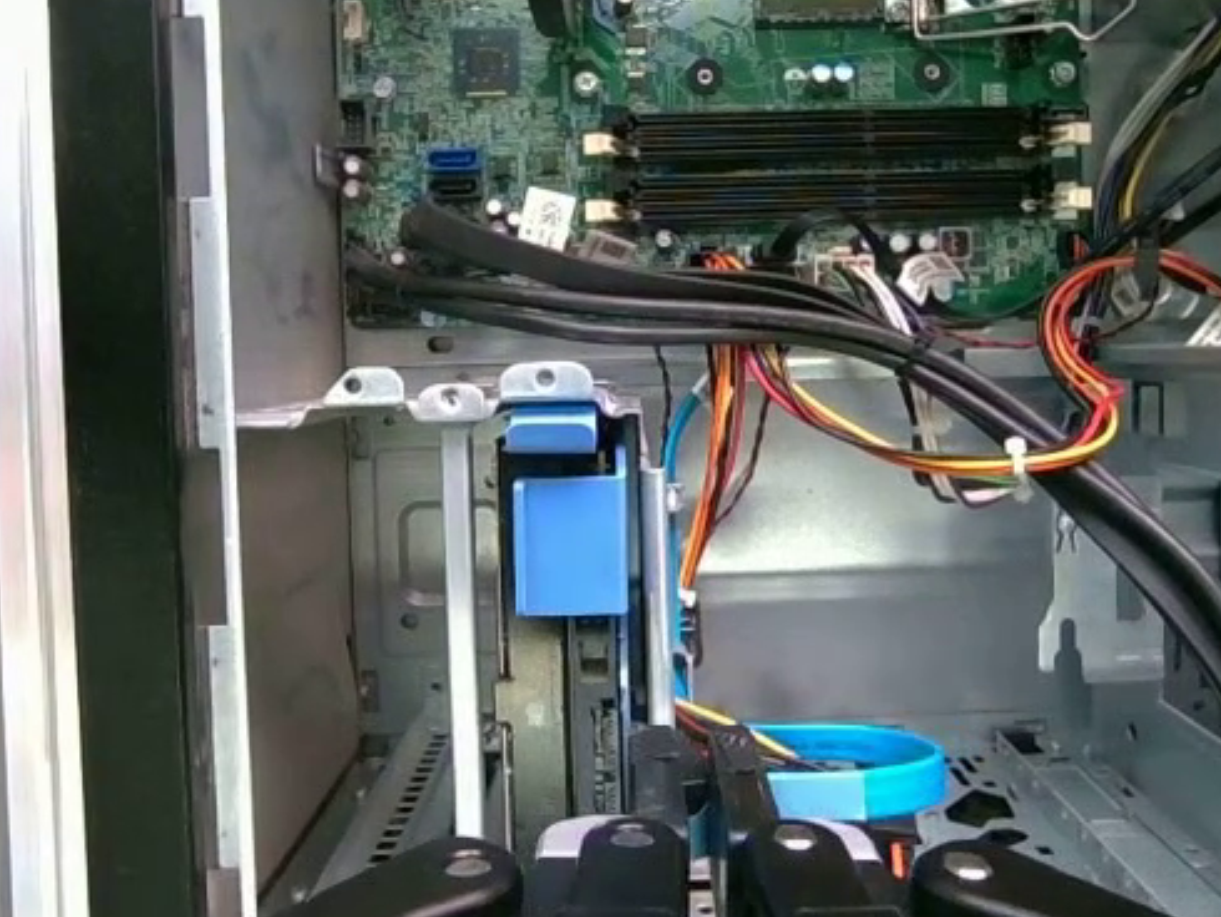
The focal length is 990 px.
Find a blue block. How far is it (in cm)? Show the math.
Pixel: (571, 522)
Edges: (571, 477), (571, 614)
Size in pixels = 614 − 477 = 137 px
Physical size ≈ 2.6 cm
Depth = focal length × physical size / size in pixels = 990 × 2.6 / 137 = 18.8 cm
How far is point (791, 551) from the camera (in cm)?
34.4
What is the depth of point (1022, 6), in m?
0.316
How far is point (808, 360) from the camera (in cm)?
34.5
